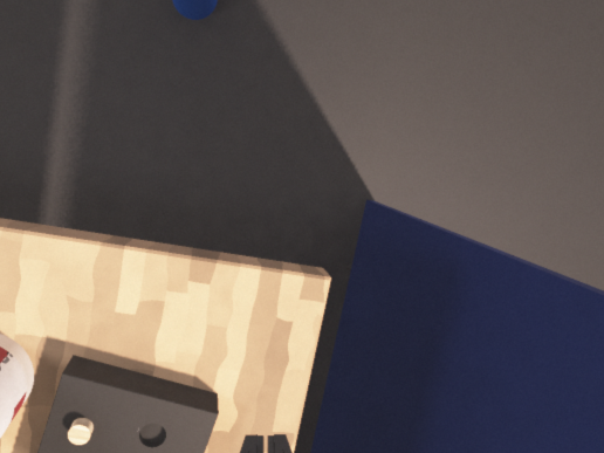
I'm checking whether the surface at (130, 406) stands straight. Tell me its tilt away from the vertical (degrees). 90°.
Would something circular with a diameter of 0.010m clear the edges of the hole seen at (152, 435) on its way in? Yes.
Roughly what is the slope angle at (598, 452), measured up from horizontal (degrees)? 90°.
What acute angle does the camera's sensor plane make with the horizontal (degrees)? 15°.
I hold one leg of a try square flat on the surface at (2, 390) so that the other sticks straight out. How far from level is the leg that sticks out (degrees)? 0°.
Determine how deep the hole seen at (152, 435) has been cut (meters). 0.006m.
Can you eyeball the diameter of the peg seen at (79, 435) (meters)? 0.014m.
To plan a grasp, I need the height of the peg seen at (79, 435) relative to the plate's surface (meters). 0.009m.
